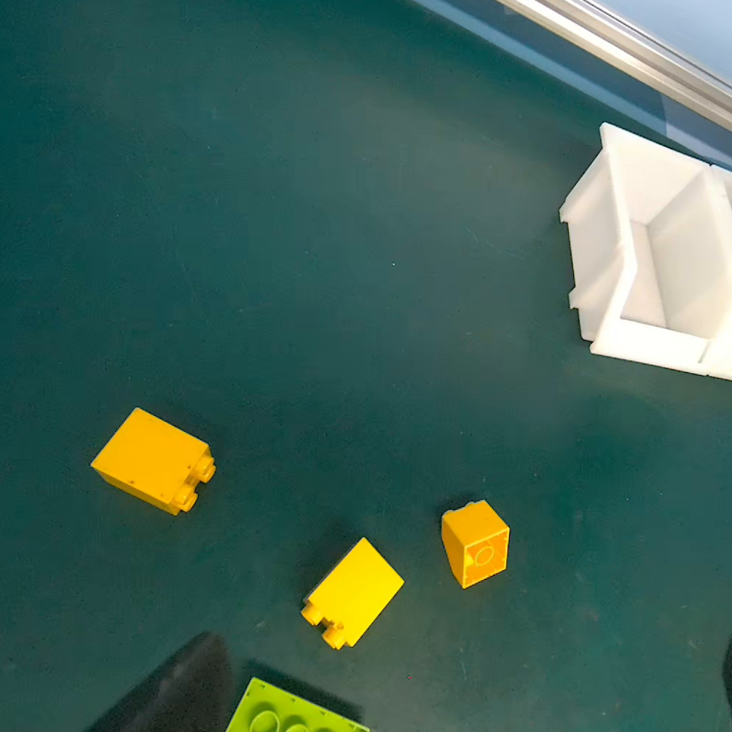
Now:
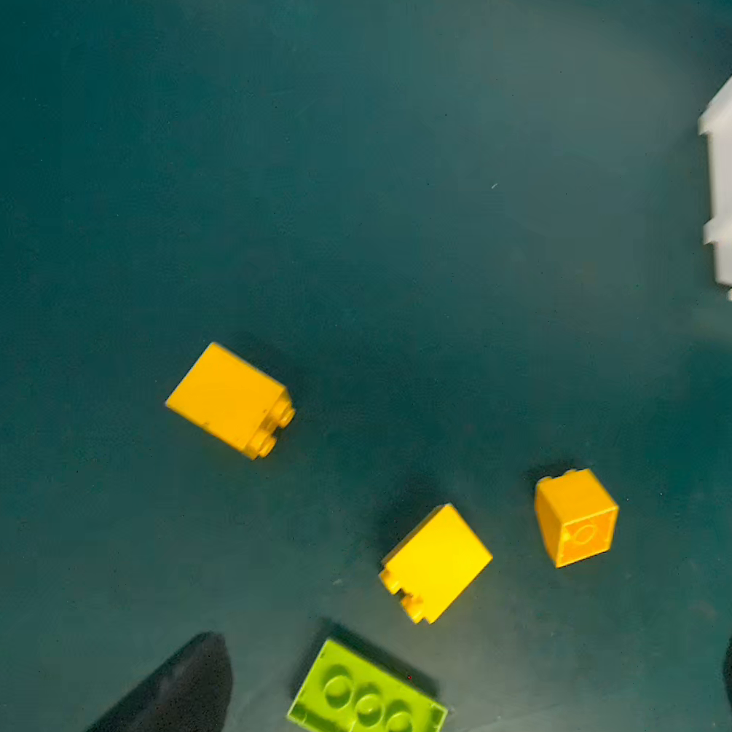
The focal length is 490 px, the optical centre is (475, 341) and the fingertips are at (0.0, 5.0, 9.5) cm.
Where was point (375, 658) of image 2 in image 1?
[299, 691]
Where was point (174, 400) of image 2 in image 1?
[99, 462]
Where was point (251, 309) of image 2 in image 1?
[173, 376]
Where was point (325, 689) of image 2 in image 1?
[252, 726]
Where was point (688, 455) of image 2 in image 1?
[567, 483]
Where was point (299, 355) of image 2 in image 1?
[219, 416]
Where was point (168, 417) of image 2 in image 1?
[93, 478]
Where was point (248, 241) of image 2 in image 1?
[169, 314]
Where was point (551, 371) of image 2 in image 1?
[448, 419]
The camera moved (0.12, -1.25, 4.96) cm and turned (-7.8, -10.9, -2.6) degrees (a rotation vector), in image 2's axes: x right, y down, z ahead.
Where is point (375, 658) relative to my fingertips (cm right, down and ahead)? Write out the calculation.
In image 1: (299, 691)
Lens distortion: small
With the camera's turn undone = (299, 691) rotated by (7.8, 10.9, 2.6) degrees = (396, 580)
Parallax in y = 580 - 658 = -78 px
Pixels from centre = 580 - 341 = 239 px
Depth = (focal length * move down - pixels from centre * move ahead) / parallax = (490 * (-1.25) - 239 * 4.96) / (-78) = (-612.5 - 1185.44) / (-78) = -1797.94 / (-78) = 23.1 cm
Right of the camera ~ -4.7 cm
Down from the camera ~ 14.0 cm
Offset = (right, down, depth) - fingertips = (-4.7, 14.0, 23.1) - (0.0, 5.0, 9.5) = (-4.7, 9.0, 13.6) cm
Between the fingers? no
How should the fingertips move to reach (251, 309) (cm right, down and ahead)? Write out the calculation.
In image 1: (173, 376)
Lens distortion: small
With the camera's turn undone = (173, 376) rotated by (7.8, 10.9, 2.6) degrees = (289, 298)
Parallax in x = 289 - 251 = 38 px
Pixels from centre = 289 - 475 = -186 px
Depth = (focal length * move right - pixels from centre * move ahead) / parallax = (490 * 0.12 - (-186) * 4.96) / 38 = (58.8 - (-922.56)) / 38 = 981.36 / 38 = 25.8 cm
Right of the camera = (x - centre x) * depth / focal length = (251 - 475) * 25.8 / 490 = -11.8 cm
Down from the camera = (y - centre y) * depth / focal length = (309 - 341) * 25.8 / 490 = -1.7 cm
Offset = (right, down, depth) - fingertips = (-11.8, -1.7, 25.8) - (0.0, 5.0, 9.5) = (-11.8, -6.7, 16.3) cm
Between the fingers? no
